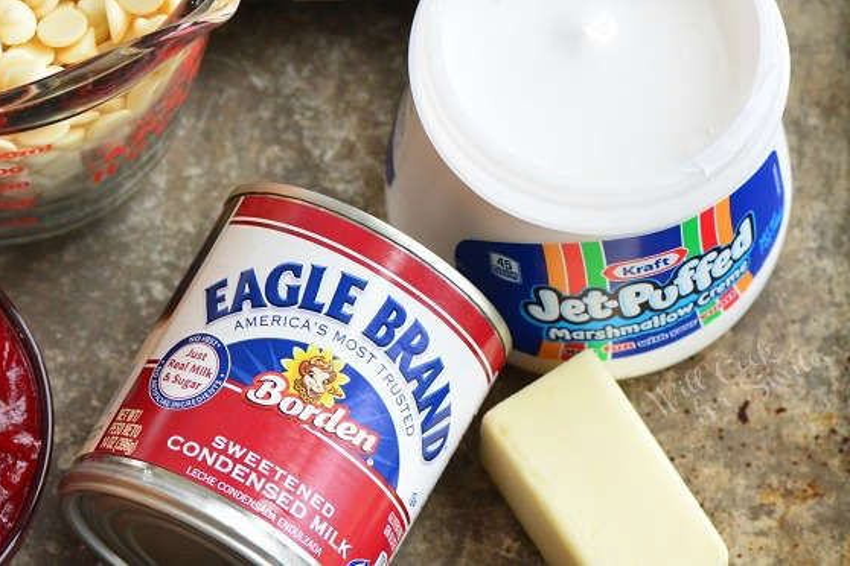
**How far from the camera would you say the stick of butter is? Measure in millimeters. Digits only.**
516

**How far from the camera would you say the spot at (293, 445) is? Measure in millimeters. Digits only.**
491

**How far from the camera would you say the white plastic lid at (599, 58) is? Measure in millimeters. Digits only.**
509

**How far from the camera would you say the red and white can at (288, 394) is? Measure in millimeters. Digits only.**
495

